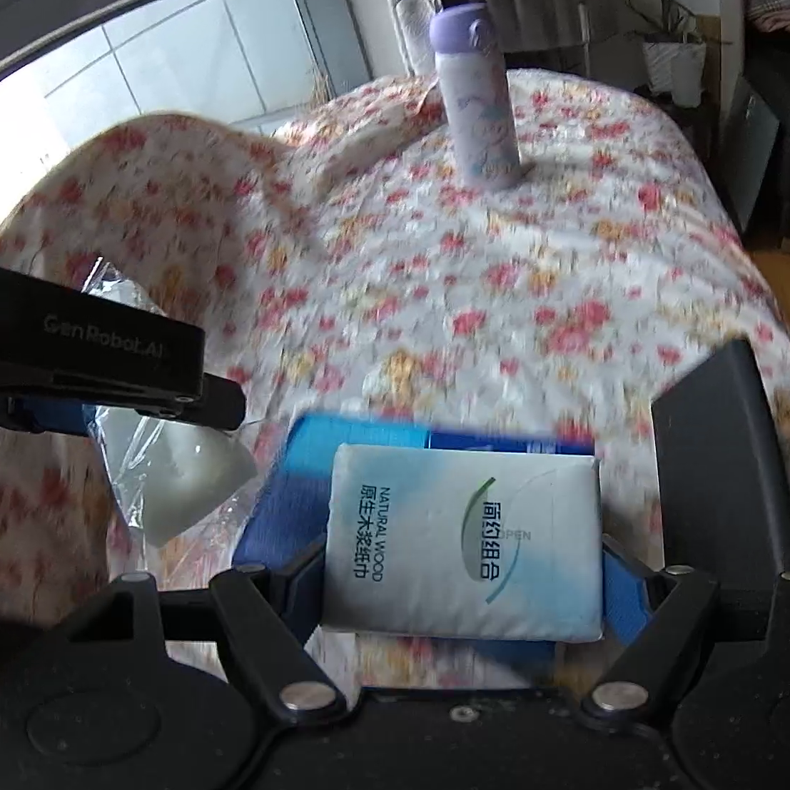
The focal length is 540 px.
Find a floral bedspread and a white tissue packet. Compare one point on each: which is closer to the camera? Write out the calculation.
Floral bedspread: pixel (332, 257), depth ~ 45.5 cm
White tissue packet: pixel (452, 544), depth ~ 12.4 cm
Compare the depths: 12.4 < 45.5
Answer: white tissue packet
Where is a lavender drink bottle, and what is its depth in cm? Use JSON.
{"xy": [467, 54], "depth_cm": 37.0}
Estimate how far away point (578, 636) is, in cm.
11.7
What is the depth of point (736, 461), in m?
0.208
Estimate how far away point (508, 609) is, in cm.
11.8
